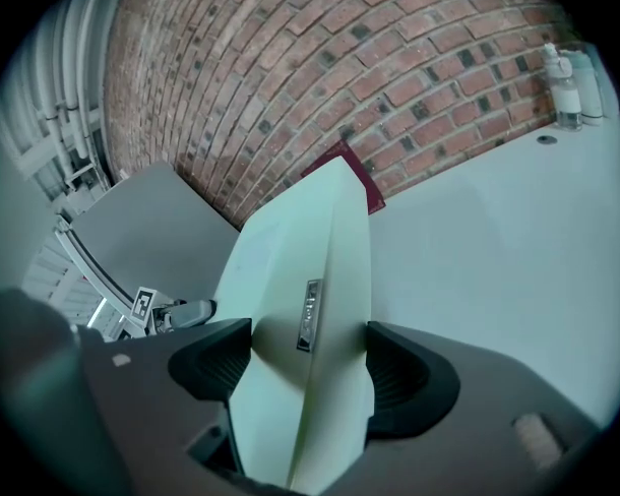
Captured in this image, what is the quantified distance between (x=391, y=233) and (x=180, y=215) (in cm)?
73.7

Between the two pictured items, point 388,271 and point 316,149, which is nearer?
point 388,271

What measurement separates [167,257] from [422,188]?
836 millimetres

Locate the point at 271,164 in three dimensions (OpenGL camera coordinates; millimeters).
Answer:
(-127, 280, -465)

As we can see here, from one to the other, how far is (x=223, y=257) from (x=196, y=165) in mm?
436

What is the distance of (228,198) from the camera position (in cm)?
63.9

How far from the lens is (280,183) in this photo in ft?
1.68

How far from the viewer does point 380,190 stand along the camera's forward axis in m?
0.42

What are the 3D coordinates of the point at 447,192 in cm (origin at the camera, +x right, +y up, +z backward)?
(31.7, 12.6, -27.1)

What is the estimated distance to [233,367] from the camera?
0.06 metres

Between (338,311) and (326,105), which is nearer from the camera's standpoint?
(338,311)

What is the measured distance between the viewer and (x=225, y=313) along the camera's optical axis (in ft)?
0.41

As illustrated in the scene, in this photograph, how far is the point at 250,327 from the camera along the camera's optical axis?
8.8cm

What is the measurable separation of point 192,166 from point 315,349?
2.756ft

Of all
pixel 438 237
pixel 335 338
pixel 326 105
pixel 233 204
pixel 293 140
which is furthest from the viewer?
pixel 233 204

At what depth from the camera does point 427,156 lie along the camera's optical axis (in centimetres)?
30.6

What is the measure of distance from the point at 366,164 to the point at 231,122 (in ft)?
1.47

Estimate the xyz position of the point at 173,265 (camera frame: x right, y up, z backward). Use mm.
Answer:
(-486, -65, -436)

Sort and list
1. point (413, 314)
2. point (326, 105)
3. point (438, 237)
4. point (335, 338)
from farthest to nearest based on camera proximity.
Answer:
point (326, 105), point (438, 237), point (413, 314), point (335, 338)

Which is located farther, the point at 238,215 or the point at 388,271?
the point at 238,215

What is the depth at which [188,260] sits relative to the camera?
0.48 m

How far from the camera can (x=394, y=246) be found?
1.019 feet
